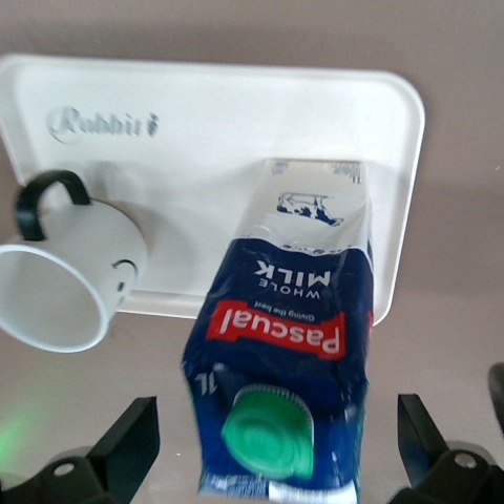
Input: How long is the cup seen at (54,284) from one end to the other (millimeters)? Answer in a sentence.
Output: The real-world length of the cup seen at (54,284) comes to approximately 118 millimeters.
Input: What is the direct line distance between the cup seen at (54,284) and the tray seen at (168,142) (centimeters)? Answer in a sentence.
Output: The direct distance between the cup seen at (54,284) and the tray seen at (168,142) works out to 14.9 centimeters.
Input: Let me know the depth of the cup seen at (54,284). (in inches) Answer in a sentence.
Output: The cup seen at (54,284) is at a depth of 12.8 inches.
